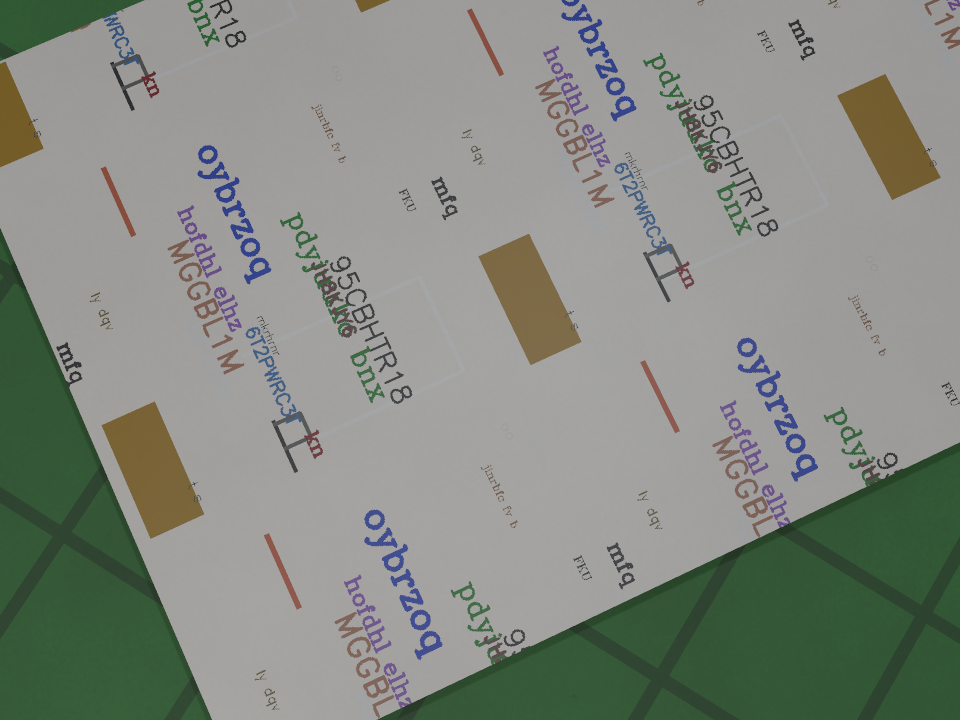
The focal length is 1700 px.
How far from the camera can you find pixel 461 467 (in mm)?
352

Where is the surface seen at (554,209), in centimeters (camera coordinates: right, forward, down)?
(1.6, 36.3, -3.2)

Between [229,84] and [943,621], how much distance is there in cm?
19.0

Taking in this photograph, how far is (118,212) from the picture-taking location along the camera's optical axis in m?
0.361

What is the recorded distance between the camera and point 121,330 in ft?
1.167

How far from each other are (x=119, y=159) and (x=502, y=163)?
3.21 inches

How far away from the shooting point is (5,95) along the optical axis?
0.365 metres

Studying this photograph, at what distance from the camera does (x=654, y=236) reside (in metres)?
0.363

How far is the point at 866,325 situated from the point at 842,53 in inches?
2.39

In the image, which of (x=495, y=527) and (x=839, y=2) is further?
(x=839, y=2)

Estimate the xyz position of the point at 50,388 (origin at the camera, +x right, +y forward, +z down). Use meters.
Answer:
(-0.092, 0.364, 0.006)

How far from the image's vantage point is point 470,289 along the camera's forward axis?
1.179 feet

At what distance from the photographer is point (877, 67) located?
0.371 meters

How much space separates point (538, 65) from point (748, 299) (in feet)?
0.223

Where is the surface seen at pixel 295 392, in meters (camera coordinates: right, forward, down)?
(-0.038, 0.354, 0.007)

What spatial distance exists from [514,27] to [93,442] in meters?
0.126

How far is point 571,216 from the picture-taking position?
0.363 metres

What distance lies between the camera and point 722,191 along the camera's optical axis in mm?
365

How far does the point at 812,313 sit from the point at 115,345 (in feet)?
0.481
